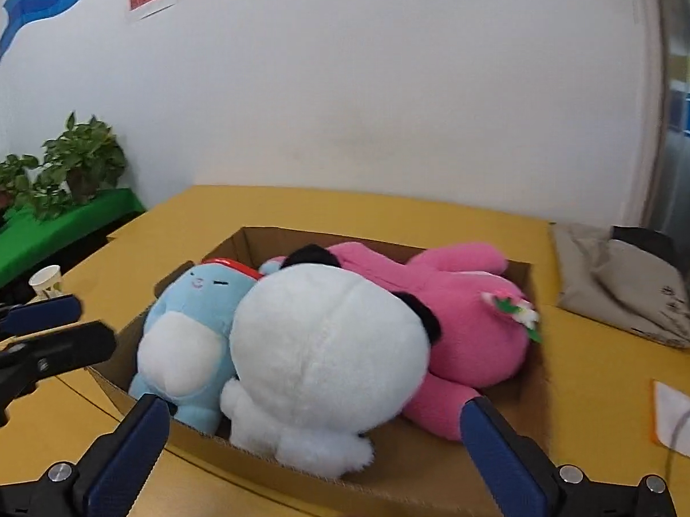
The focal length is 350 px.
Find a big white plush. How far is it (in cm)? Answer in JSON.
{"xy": [330, 353], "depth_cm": 22.8}
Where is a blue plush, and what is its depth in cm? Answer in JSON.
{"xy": [184, 350], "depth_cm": 31.2}
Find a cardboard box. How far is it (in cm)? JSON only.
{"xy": [422, 482], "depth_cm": 27.8}
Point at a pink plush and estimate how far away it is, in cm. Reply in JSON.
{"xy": [480, 350], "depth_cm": 30.5}
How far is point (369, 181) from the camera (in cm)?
88.6
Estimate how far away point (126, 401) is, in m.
0.290
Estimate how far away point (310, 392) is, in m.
0.230
